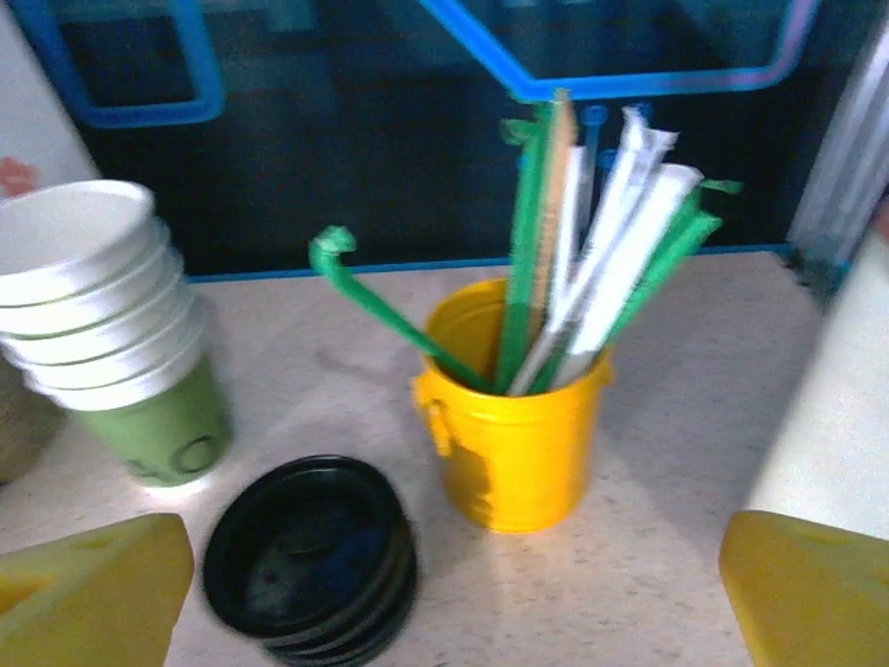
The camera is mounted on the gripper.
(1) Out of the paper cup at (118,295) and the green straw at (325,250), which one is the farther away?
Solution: The paper cup.
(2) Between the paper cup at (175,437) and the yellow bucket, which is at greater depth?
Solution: The paper cup.
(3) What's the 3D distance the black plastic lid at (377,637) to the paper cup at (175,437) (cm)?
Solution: 16.4 cm.
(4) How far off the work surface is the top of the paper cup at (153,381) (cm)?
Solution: 10.3 cm.
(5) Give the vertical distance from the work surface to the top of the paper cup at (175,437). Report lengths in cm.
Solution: 8.2 cm.
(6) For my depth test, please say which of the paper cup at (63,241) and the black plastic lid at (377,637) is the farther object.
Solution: The paper cup.
